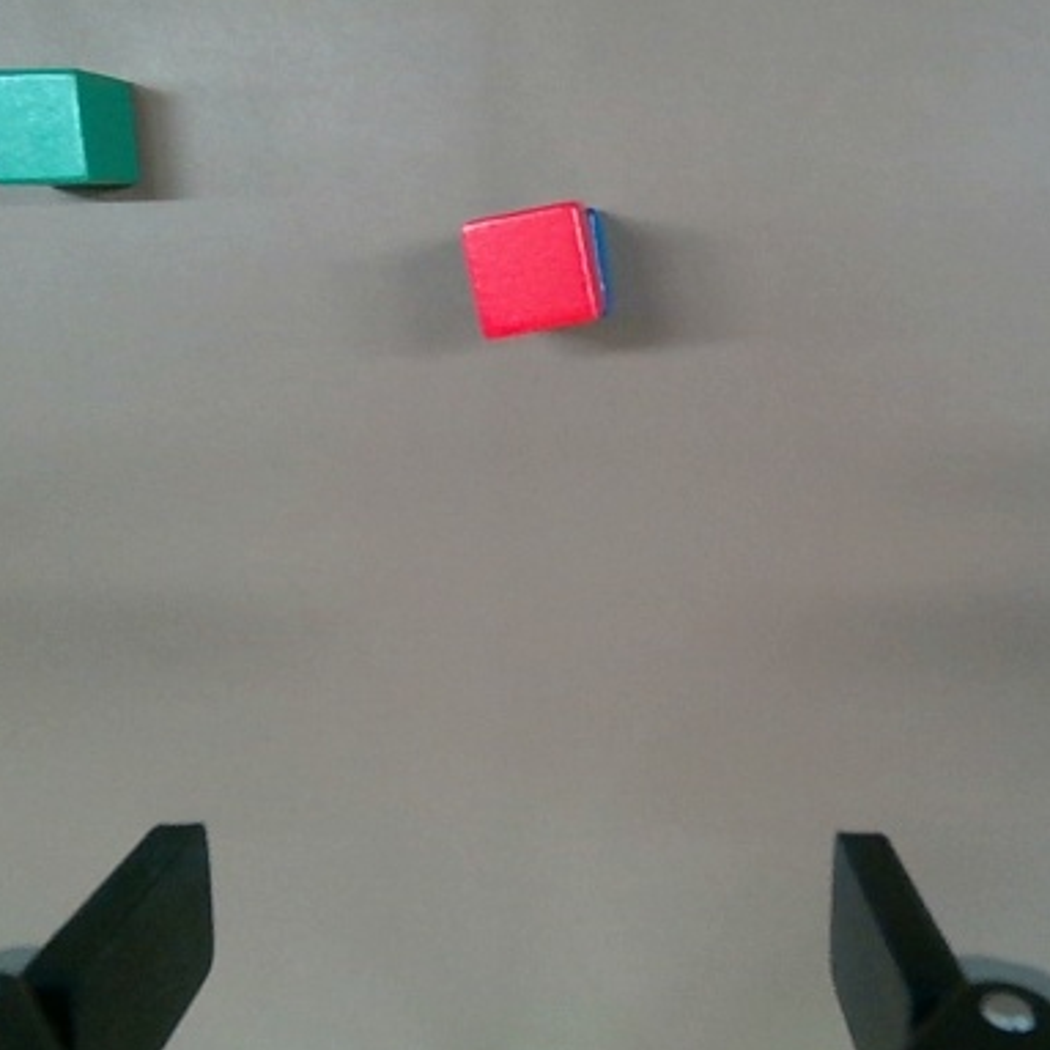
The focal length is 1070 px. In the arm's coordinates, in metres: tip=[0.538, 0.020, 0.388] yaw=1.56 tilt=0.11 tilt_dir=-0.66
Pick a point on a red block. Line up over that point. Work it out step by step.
Red block: pixel (535, 275)
Spot straight below the gripper: (624, 435)
Offset right in the picture: about -0.033 m
Offset up in the picture: about 0.083 m
Picture right, in the arm's axes = (cos(yaw), sin(yaw)) = (cos(1.56), sin(1.56)) = (0.011, 1.000)
Picture up, in the arm's axes = (-sin(yaw), cos(yaw)) = (-1.000, 0.011)
Move = offset right * picture right + offset up * picture up = -0.033 * (0.011, 1.000) + 0.083 * (-1.000, 0.011) = (-0.083, -0.032) m
Goal = tip + move = (0.538, 0.020) + (-0.083, -0.032) = (0.455, -0.012) m
Distance to move = sqrt((-0.083)^2 + (-0.032)^2) = 0.089 m
Lined up before moving (within 0.02 m)? 0.089 >= 0.02, so no
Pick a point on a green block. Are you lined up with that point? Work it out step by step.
Green block: pixel (56, 124)
Spot straight below the gripper: (624, 435)
Offset right in the picture: about -0.254 m
Offset up in the picture: about 0.152 m
Picture right, in the arm's axes = (cos(yaw), sin(yaw)) = (cos(1.56), sin(1.56)) = (0.011, 1.000)
Picture up, in the arm's axes = (-sin(yaw), cos(yaw)) = (-1.000, 0.011)
Move = offset right * picture right + offset up * picture up = -0.254 * (0.011, 1.000) + 0.152 * (-1.000, 0.011) = (-0.155, -0.252) m
Goal = tip + move = (0.538, 0.020) + (-0.155, -0.252) = (0.383, -0.232) m
Distance to move = sqrt((-0.155)^2 + (-0.252)^2) = 0.296 m
Lined up (within 0.02 m)? 0.296 >= 0.02, so no
